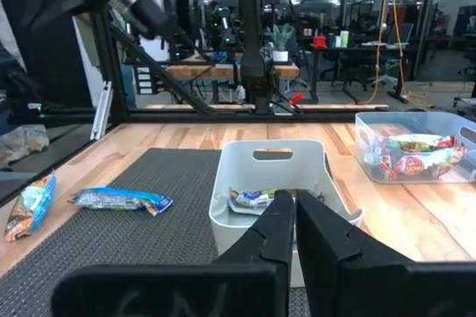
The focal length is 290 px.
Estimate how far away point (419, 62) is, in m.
3.759
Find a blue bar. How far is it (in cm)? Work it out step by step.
Pixel: (121, 200)
Edge pixels: (72, 195), (171, 205)
Size in the image = √((171 - 72)² + (205 - 195)²) = 100 px
Physical size ≈ 13.5 cm
Depth = focal length · physical size / size in the image = 290 · 13.5 / 100 = 39.1 cm
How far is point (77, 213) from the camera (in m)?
0.383
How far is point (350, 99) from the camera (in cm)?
349.5
